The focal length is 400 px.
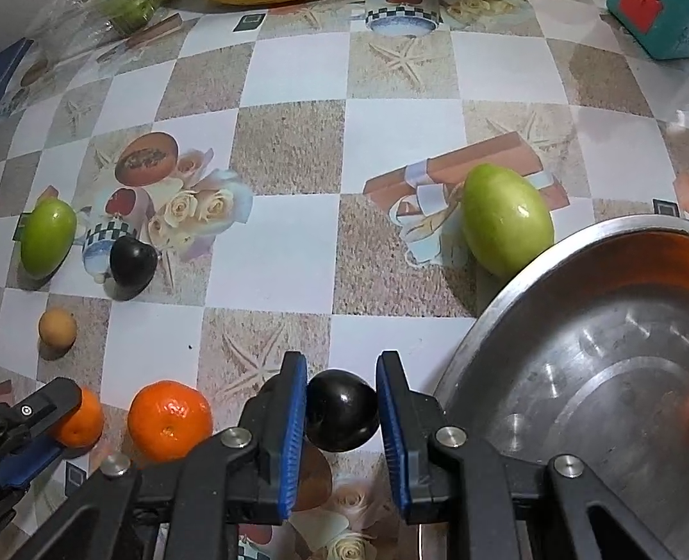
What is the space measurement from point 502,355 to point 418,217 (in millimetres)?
78

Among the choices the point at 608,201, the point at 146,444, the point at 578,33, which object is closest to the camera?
the point at 146,444

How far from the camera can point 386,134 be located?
0.204 m

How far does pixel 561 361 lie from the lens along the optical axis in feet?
0.524

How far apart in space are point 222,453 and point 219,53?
27.0cm

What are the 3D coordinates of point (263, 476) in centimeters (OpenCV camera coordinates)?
(-1.7, 4.1, 7.3)

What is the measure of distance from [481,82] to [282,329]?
18.0 centimetres

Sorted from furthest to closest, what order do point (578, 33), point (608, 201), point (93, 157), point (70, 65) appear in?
point (70, 65), point (93, 157), point (578, 33), point (608, 201)

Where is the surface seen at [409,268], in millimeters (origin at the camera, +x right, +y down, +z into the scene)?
(31, -5, 184)

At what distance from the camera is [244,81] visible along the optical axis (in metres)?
0.230

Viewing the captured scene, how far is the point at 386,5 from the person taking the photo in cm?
23.2

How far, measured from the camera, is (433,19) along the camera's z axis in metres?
0.222

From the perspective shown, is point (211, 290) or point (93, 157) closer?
point (211, 290)

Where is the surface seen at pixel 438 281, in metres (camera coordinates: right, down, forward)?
(0.044, 0.001, 0.180)

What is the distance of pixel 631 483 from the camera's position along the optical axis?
13.6 centimetres

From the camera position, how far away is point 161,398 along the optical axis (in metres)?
0.154

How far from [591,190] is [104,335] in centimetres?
28.7

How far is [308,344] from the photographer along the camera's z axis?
182mm

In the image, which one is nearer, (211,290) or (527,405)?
(527,405)

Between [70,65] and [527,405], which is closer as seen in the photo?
[527,405]

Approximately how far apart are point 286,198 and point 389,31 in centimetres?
13.9

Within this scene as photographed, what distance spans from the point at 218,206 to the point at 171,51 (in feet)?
0.538

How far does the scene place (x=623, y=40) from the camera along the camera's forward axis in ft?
0.651
